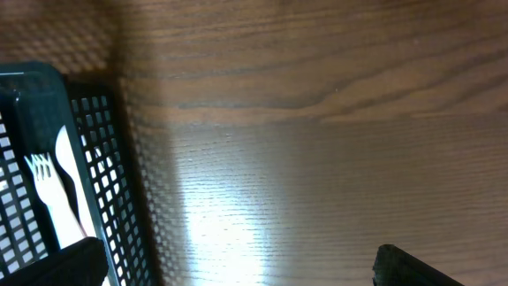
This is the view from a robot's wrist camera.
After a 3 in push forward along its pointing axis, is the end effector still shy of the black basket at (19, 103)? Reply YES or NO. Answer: YES.
